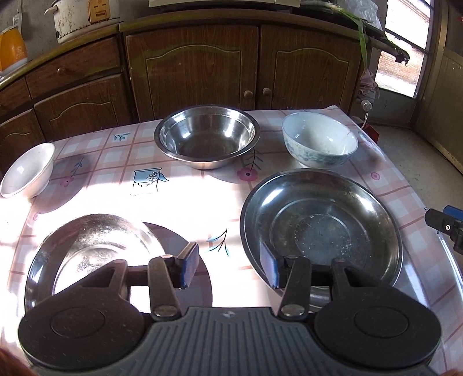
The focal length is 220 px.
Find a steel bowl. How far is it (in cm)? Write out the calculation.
Location: (205, 137)
Edges: (154, 137), (259, 137)
Span in the image = 259 - 154 = 105 px
True span ≈ 16.5 cm
Distance from the camera = focal length * true span / span in the image = 220 * 16.5 / 105 = 34.6 cm
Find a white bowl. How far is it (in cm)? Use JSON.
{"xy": [317, 140], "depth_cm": 36.7}
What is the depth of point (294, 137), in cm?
35.2
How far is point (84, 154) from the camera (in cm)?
37.5
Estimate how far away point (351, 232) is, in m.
0.258
